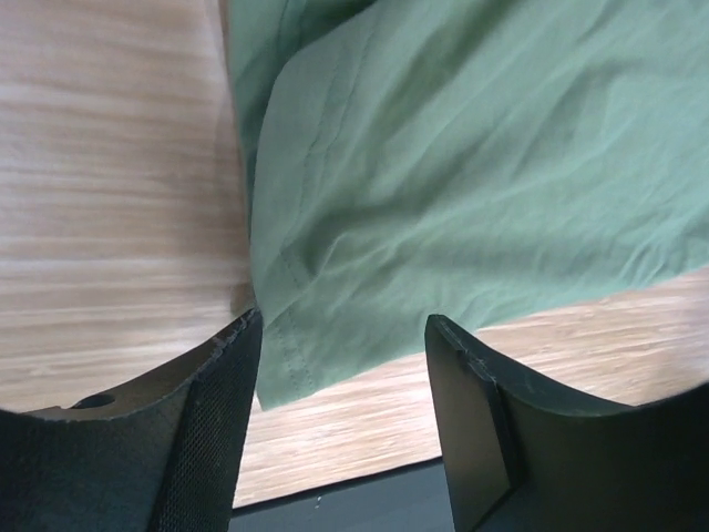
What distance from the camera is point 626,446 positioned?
0.048 metres

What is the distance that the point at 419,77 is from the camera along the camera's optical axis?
0.149 meters

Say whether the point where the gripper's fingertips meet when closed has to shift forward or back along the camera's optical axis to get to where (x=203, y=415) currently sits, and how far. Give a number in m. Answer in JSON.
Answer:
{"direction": "back", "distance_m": 0.060}

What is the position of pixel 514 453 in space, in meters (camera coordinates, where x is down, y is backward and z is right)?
(0.031, -0.073, 0.027)

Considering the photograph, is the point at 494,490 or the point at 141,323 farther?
the point at 141,323

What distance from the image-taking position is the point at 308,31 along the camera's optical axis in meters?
0.130

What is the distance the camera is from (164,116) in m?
0.124

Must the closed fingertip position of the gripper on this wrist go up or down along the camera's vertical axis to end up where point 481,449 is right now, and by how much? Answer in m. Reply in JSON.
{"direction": "down", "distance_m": 0.019}

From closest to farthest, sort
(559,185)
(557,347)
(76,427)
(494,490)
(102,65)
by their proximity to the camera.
(76,427) < (494,490) < (102,65) < (559,185) < (557,347)

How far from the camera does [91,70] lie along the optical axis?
0.112 m

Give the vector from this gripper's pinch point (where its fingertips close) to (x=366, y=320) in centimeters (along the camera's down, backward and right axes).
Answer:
(0.4, -3.4, 0.8)

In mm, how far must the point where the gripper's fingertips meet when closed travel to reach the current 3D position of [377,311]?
37

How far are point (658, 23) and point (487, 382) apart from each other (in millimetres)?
183

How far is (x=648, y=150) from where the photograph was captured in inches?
8.44

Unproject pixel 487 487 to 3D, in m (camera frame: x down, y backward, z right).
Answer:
(0.043, -0.085, 0.026)

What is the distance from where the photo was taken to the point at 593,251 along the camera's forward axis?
9.14 inches

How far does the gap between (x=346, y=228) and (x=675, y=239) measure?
0.219 meters

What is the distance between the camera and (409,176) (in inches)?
6.46

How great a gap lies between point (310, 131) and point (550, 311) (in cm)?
17.4

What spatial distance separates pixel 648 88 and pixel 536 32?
0.257ft

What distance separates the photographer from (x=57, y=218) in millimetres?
125

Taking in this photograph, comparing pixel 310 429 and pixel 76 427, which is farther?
pixel 310 429

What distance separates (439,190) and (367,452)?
150mm

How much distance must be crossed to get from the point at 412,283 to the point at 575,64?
109mm

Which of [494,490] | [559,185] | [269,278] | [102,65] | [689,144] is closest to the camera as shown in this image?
[494,490]

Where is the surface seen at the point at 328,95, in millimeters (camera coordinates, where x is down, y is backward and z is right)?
(-56, -141, -9)
